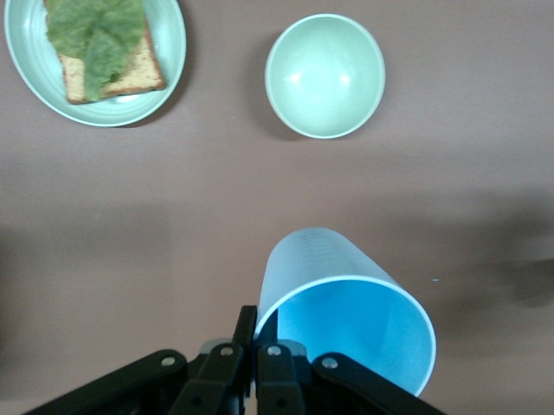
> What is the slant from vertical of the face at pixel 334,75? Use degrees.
80°
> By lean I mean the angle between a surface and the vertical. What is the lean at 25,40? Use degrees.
64°
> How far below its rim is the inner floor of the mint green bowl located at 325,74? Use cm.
4.5 centimetres
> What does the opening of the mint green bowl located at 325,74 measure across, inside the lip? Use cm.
12.8 centimetres
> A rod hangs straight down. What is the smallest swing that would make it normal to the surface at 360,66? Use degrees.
57°
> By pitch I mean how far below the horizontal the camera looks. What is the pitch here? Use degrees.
78°
